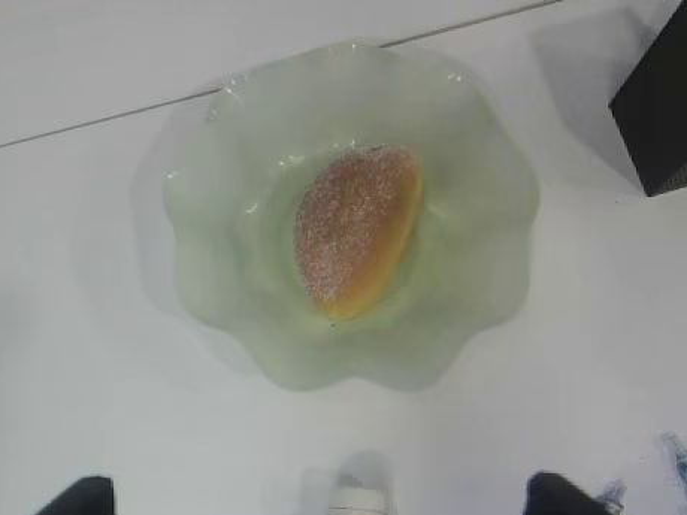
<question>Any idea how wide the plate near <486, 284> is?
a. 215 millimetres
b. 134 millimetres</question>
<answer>a.</answer>
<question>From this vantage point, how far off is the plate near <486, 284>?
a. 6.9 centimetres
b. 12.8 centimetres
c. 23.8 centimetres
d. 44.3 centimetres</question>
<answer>d.</answer>
